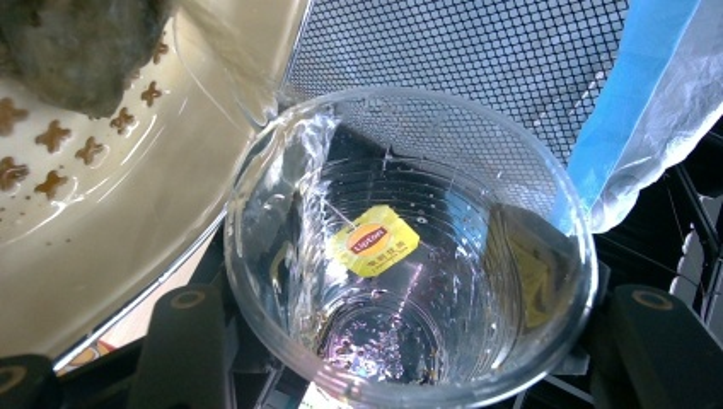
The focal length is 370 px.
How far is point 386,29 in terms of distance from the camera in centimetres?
17.9

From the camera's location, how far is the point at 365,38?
0.18 m

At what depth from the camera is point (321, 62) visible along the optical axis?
0.20 m

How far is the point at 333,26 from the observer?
0.19 m
